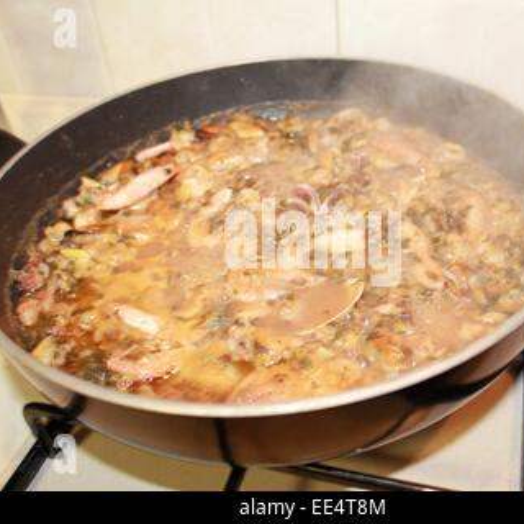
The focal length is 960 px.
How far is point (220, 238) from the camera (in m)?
0.518
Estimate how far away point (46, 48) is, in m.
0.618
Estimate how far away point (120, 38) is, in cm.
60.0
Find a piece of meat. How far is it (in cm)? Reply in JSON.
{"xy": [135, 189], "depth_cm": 54.6}
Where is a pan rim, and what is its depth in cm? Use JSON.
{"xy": [264, 406], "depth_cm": 36.0}
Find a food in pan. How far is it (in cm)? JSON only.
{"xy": [264, 315], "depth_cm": 47.2}
